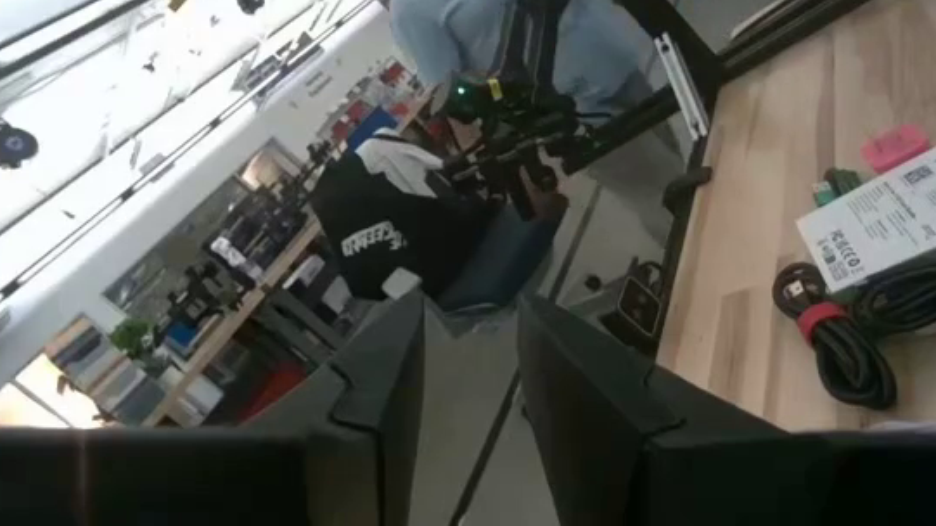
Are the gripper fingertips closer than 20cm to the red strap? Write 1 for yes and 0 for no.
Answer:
0
